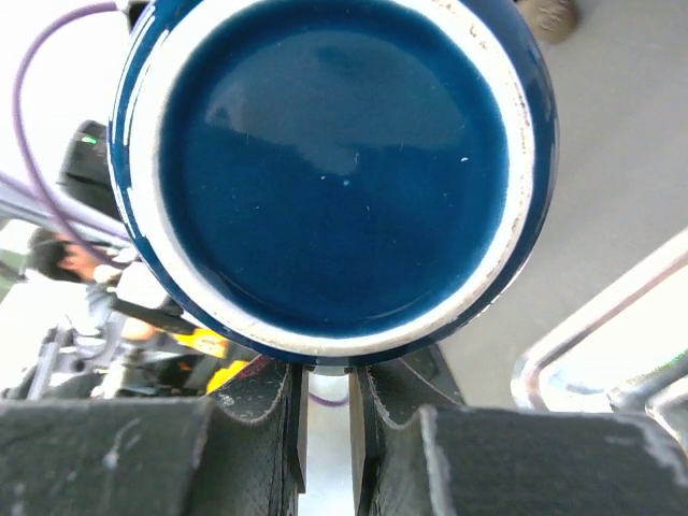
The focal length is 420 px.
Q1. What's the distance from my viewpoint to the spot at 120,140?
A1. The camera is 68 millimetres from the spot at 120,140.

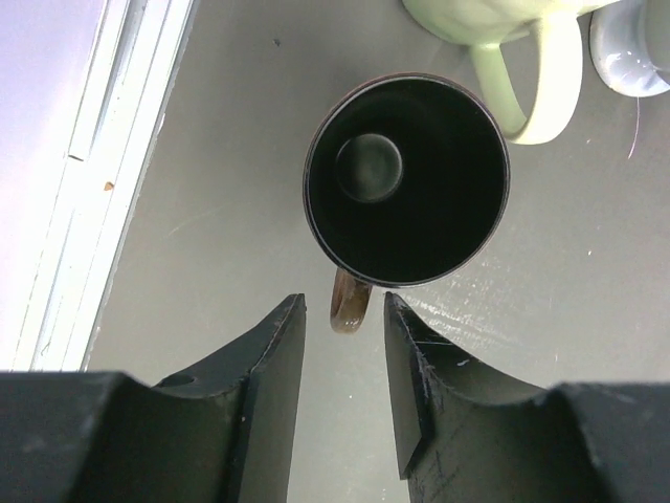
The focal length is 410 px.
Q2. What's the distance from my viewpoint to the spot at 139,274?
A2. The camera is 216 millimetres from the spot at 139,274.

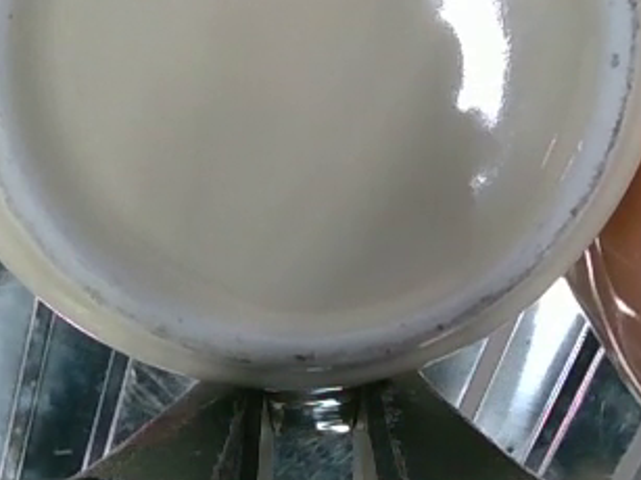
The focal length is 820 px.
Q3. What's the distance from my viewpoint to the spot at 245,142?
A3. The camera is 90 millimetres from the spot at 245,142.

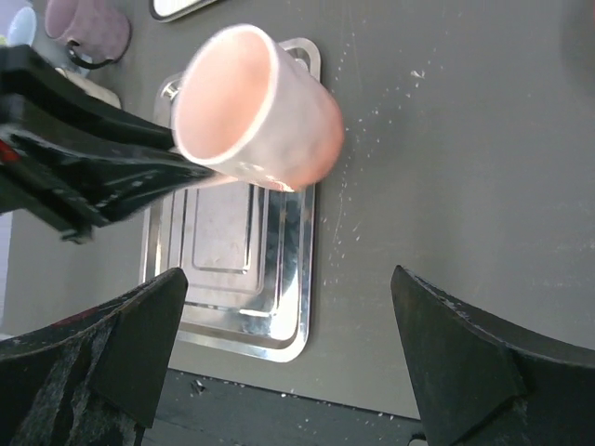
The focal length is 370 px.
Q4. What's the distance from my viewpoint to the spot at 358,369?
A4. The camera is 339 millimetres from the spot at 358,369.

